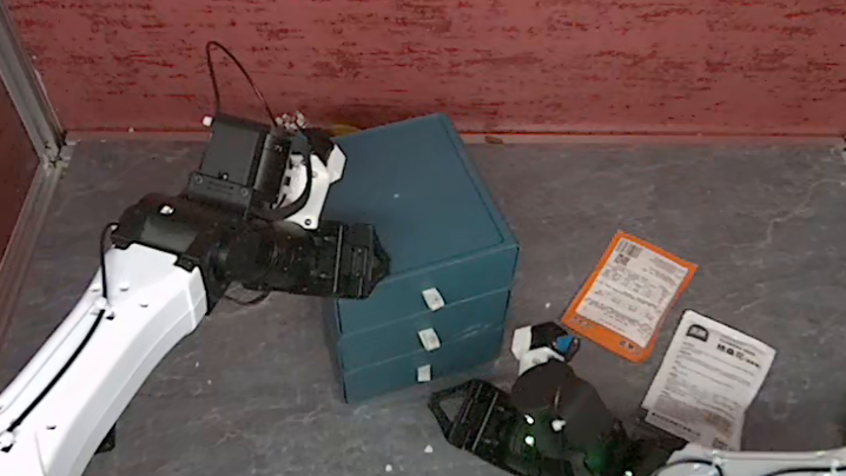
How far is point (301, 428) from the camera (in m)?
0.95
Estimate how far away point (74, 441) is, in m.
0.47
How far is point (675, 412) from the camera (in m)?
0.96
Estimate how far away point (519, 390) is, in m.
0.71
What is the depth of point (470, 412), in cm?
80.1
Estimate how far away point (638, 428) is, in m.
0.95
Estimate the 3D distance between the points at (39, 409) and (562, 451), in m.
0.41
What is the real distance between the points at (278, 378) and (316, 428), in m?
0.08
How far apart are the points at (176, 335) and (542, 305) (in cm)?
59.2
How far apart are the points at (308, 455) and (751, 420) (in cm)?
49.8
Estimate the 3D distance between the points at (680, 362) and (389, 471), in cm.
36.3
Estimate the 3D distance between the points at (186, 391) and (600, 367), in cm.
48.2
